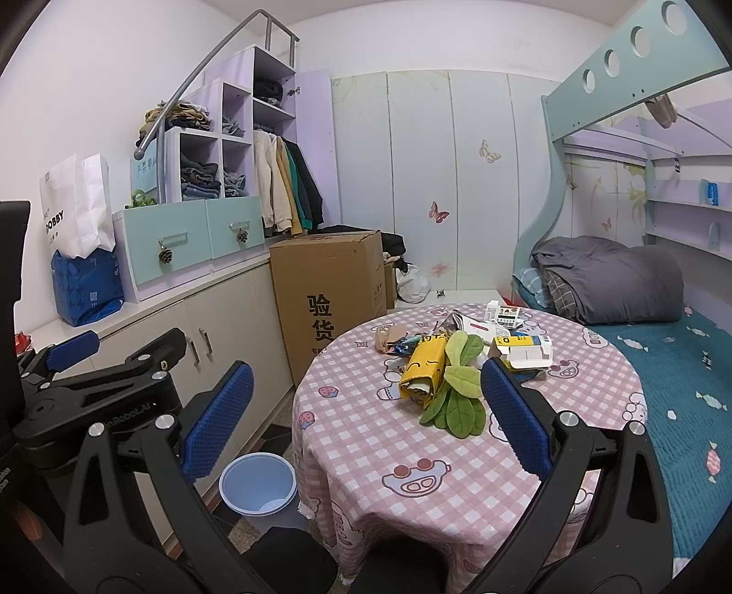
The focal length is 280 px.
<question>Tell me how far it is between the surface at (325, 128) and the surface at (170, 161).</question>
<answer>Roughly 1.07 meters</answer>
<question>What depth does the camera see the surface at (365, 324) at?</question>
<answer>Roughly 0.60 meters</answer>
<question>Depth of the surface at (170, 161) from the viewer?</question>
<answer>Roughly 0.76 meters</answer>
<question>the surface at (511, 254) further than 4 meters from cam</question>
<answer>No</answer>
<question>How far off is the surface at (233, 266) from whoever took this picture?</question>
<answer>Roughly 1.07 meters</answer>
<question>Estimate the true distance between the surface at (318, 146) and the surface at (365, 324).</question>
<answer>Roughly 1.42 meters</answer>
